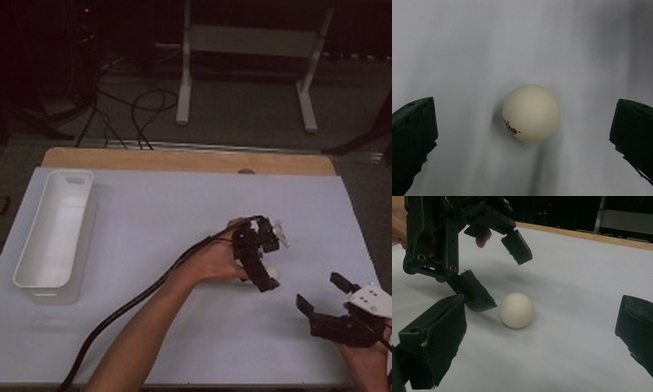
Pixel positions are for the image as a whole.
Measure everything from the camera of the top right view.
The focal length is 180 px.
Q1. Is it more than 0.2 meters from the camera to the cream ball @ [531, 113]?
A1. no

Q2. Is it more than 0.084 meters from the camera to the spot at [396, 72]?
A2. yes

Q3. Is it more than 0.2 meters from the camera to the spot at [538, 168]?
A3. no

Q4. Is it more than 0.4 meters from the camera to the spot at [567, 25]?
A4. no

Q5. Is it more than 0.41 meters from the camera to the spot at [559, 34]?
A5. no

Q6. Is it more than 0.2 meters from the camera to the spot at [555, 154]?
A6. no

